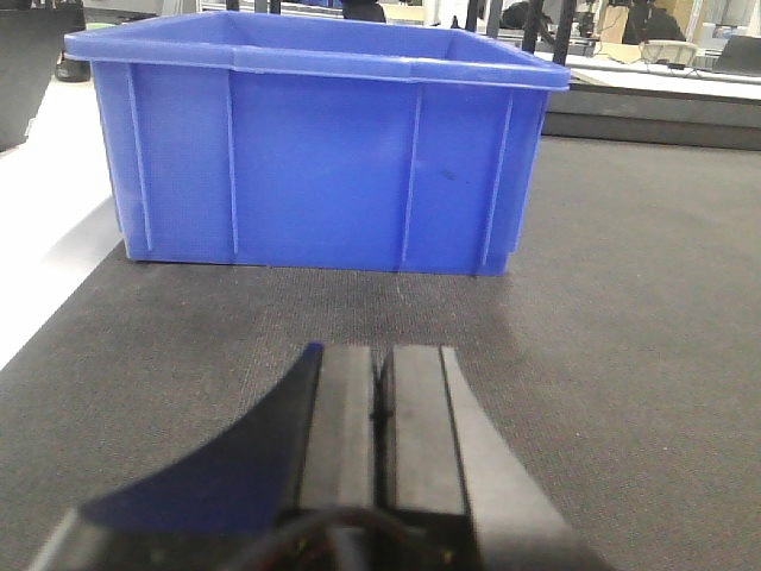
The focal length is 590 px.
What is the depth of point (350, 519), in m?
0.07
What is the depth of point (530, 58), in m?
0.49
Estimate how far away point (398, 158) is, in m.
0.44
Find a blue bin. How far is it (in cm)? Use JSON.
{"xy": [322, 156], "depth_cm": 43.8}
